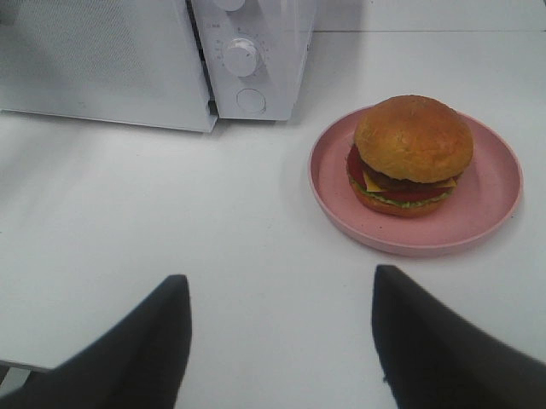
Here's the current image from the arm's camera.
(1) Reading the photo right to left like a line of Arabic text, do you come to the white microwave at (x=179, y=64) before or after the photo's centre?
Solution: after
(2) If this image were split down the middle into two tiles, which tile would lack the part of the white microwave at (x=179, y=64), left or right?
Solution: right
